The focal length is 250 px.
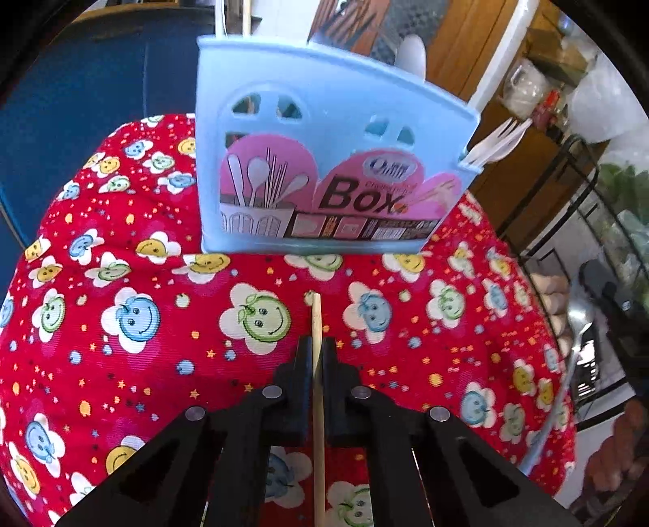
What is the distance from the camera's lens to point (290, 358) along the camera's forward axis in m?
0.130

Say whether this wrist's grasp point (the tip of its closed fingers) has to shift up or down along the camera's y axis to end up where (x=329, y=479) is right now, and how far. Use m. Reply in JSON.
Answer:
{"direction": "down", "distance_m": 0.069}

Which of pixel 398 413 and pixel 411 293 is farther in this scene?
pixel 411 293

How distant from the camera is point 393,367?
0.147 m

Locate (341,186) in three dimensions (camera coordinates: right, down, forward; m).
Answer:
(0.012, -0.049, 0.128)

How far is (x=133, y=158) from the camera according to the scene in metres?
0.203

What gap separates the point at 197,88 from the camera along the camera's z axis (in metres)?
0.077

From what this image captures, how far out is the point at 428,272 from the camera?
19.3 centimetres

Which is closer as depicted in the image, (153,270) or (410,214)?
(153,270)

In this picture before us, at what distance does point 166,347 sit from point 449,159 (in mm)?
194

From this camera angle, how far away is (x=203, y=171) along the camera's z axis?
0.370ft

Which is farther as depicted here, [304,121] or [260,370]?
[260,370]

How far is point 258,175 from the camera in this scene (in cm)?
11.6

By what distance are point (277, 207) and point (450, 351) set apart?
156 millimetres

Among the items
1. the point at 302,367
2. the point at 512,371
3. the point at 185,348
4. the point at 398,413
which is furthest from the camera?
the point at 512,371

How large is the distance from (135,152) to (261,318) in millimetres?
262

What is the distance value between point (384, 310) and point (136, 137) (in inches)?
14.13

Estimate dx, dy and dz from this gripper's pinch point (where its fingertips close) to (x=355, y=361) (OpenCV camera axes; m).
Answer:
(0.022, 0.014, 0.011)

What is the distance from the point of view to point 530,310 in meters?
0.218

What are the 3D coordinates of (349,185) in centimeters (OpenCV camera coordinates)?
(1.6, -5.0, 12.9)

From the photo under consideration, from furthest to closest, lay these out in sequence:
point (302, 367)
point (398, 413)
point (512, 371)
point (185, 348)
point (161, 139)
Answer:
point (161, 139) > point (512, 371) > point (185, 348) > point (302, 367) > point (398, 413)

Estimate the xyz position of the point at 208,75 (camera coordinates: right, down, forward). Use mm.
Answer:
(-46, -84, 71)

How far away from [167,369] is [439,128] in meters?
0.194

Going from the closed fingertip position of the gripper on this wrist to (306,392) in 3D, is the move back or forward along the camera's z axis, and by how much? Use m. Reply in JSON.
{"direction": "back", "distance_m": 0.050}

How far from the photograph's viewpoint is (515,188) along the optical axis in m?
0.666

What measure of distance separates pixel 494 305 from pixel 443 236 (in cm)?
9.6

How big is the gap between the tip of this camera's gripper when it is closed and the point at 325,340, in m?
0.017
